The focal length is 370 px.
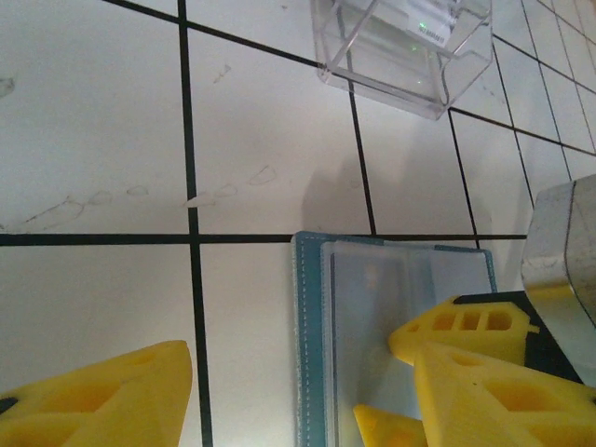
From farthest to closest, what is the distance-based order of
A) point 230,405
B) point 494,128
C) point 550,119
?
1. point 550,119
2. point 494,128
3. point 230,405

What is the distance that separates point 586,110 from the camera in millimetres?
459

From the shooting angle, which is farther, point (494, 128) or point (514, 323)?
point (494, 128)

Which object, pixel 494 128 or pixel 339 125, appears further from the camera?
pixel 494 128

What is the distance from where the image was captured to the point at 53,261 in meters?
0.118

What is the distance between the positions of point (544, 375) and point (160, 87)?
159 millimetres

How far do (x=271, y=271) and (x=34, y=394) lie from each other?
0.103m

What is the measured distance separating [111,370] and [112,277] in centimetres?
5.9

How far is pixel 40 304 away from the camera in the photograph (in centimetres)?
11.4

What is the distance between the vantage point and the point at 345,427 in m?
0.155

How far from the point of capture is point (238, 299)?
150 millimetres

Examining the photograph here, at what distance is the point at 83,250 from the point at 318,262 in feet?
0.304

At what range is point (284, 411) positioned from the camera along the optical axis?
0.150 m

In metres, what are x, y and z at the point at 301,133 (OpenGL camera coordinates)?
(0.003, 0.047, -0.189)

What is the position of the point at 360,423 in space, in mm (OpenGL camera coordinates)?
(26, -79, -147)

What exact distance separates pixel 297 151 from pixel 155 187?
7.4 centimetres

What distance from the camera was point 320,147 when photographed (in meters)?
0.194

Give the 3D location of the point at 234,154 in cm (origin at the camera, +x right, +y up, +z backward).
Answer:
(-2.8, 3.2, -16.5)

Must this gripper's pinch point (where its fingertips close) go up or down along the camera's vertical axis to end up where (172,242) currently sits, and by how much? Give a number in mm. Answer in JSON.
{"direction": "up", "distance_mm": 28}

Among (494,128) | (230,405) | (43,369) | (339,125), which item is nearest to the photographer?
(43,369)

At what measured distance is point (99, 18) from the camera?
14.5 centimetres

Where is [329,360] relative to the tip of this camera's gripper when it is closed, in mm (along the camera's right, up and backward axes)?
(13, -24, -64)

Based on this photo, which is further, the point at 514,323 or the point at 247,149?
the point at 247,149

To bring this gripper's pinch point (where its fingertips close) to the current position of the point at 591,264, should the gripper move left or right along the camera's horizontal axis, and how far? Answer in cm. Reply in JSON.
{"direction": "right", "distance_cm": 5.5}

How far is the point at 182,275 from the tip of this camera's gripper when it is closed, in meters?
0.066

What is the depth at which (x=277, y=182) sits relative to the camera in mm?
174

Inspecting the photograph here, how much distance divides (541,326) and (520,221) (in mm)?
192
